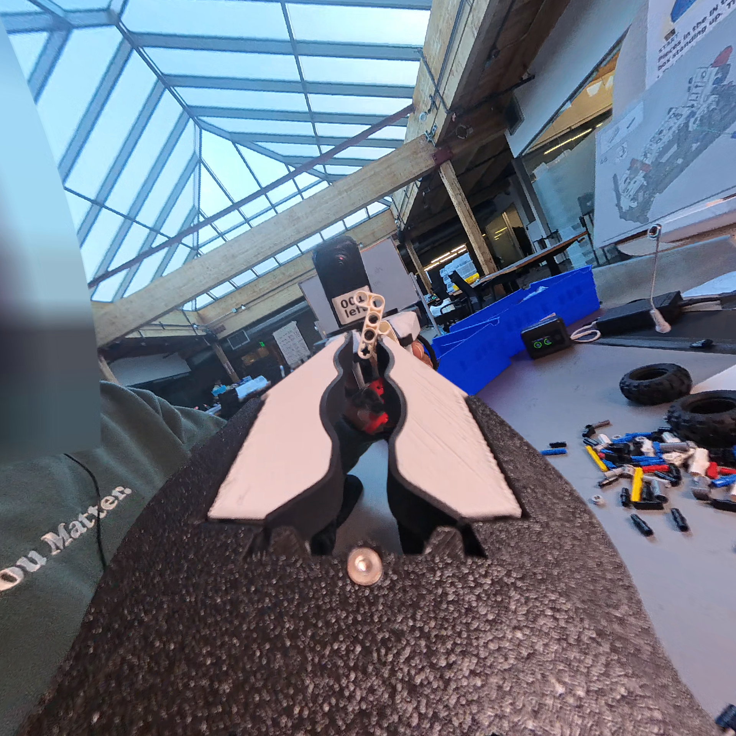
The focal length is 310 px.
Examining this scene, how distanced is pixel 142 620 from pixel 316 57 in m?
6.237

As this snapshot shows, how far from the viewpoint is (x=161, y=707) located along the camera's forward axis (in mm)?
38

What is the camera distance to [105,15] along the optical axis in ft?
11.831

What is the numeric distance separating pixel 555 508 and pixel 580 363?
1.720 ft

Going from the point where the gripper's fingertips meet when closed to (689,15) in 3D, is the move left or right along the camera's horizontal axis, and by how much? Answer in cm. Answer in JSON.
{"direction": "right", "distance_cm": 26.0}

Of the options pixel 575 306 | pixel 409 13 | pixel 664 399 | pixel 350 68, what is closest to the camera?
pixel 664 399

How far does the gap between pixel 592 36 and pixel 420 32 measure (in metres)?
2.084

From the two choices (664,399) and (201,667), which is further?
(664,399)

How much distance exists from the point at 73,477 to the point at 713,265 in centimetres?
412.5

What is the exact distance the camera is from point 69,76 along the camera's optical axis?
3700mm

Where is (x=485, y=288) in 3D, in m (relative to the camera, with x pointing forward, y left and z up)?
(3.753, -1.433, 0.967)

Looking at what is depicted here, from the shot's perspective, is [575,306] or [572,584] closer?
[572,584]

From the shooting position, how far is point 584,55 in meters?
3.678

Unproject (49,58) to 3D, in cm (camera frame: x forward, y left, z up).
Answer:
(350.7, 361.5, 351.5)

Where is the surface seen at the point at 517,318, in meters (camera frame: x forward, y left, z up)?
(0.674, -0.327, 0.108)

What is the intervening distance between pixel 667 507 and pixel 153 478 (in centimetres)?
46.0

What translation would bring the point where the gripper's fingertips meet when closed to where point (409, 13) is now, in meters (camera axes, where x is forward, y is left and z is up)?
(3.758, -0.527, 4.473)

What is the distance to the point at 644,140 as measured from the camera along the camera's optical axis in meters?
0.287

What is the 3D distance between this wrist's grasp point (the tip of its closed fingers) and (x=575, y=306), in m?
0.729

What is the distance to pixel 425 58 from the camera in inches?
167.19

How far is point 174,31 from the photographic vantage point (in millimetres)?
3855

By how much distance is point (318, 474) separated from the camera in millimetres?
72

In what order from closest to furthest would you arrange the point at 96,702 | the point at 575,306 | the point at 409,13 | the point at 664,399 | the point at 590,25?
the point at 96,702
the point at 664,399
the point at 575,306
the point at 590,25
the point at 409,13

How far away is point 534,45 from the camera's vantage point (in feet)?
13.652

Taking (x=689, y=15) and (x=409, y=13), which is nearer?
(x=689, y=15)

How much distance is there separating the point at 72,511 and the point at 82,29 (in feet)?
19.642

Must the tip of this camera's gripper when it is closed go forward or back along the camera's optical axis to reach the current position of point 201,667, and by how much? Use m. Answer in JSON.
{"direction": "back", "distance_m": 0.111}
